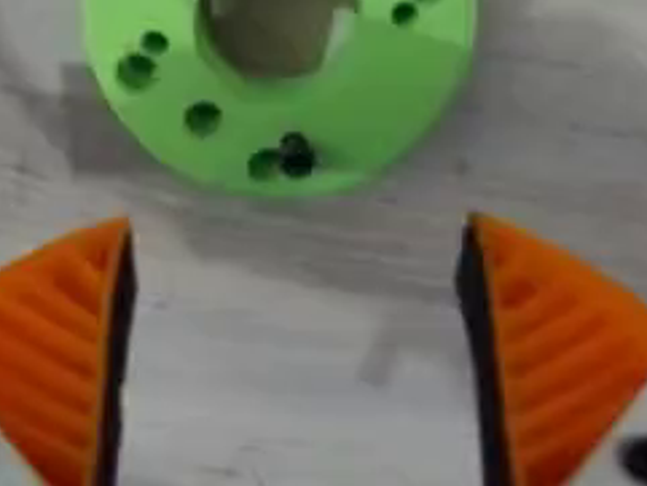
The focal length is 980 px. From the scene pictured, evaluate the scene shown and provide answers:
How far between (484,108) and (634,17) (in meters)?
0.042

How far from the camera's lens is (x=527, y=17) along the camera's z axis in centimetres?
24.1

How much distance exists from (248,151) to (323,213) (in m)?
0.040

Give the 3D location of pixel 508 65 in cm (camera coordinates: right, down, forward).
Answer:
(4.6, -4.5, 24.7)

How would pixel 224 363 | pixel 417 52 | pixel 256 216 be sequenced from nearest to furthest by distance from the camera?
pixel 417 52, pixel 256 216, pixel 224 363

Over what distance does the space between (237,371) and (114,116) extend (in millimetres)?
88

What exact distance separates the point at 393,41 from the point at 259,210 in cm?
6.7

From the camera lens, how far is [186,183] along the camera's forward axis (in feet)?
0.858

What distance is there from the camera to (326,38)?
240mm

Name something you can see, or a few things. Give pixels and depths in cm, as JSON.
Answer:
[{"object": "green disc", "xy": [275, 4], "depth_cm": 23.5}]

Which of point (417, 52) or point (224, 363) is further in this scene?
point (224, 363)

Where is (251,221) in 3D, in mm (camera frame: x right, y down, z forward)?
(-20, -6, 268)

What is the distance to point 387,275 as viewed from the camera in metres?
0.278

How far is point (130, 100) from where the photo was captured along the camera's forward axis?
22.7 cm

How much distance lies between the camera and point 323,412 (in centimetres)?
30.2

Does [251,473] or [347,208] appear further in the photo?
[251,473]

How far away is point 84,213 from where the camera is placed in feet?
0.872

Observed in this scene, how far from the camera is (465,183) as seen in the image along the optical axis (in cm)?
26.4
